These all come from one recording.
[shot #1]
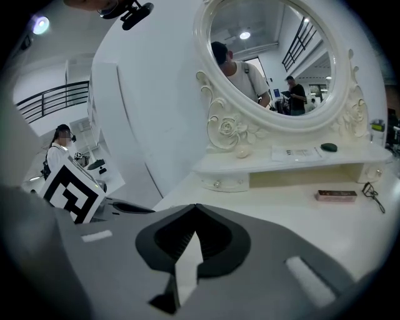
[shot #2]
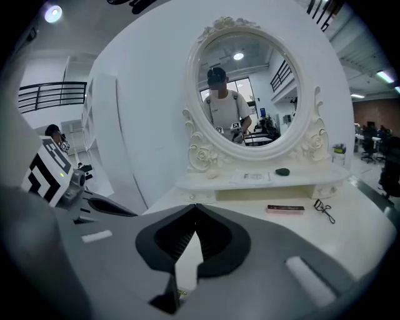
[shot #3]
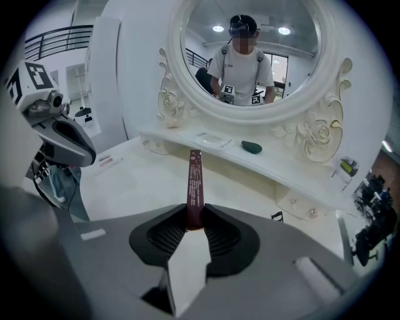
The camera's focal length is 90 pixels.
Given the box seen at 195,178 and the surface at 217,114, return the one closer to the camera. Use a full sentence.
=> Weighing the box seen at 195,178 against the surface at 217,114 for camera distance, the nearer is the box seen at 195,178.
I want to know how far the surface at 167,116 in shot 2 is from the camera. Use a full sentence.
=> The depth of the surface at 167,116 in shot 2 is 0.522 metres.
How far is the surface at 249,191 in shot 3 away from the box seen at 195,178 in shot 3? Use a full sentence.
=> The Euclidean distance from the surface at 249,191 in shot 3 to the box seen at 195,178 in shot 3 measures 0.186 metres.
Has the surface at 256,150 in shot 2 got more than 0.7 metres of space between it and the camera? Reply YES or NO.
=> NO
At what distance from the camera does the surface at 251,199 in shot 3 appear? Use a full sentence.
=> Relative to the camera, the surface at 251,199 in shot 3 sits at a depth of 0.209 metres.
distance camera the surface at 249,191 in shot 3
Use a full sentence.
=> In camera coordinates, the surface at 249,191 in shot 3 has a depth of 0.230 metres.
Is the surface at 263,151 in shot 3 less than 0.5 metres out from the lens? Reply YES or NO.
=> YES
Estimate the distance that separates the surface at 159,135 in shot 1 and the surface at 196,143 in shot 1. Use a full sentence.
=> The distance separating the surface at 159,135 in shot 1 and the surface at 196,143 in shot 1 is roughly 0.285 metres.
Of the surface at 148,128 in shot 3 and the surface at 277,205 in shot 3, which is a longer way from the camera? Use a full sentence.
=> Out of the surface at 148,128 in shot 3 and the surface at 277,205 in shot 3, the one further from the camera is the surface at 148,128 in shot 3.
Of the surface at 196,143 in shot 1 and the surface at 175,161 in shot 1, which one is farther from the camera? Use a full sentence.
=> Ranking the surface at 175,161 in shot 1 and the surface at 196,143 in shot 1 by depth, the farther comes out as the surface at 175,161 in shot 1.
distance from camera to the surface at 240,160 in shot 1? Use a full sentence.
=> The surface at 240,160 in shot 1 has a depth from the camera of 0.269 metres.
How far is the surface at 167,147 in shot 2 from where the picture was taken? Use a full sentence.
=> The camera is separated from the surface at 167,147 in shot 2 by 0.577 metres.
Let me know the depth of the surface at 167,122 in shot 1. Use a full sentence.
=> The estimated depth of the surface at 167,122 in shot 1 from the camera is 0.504 metres.
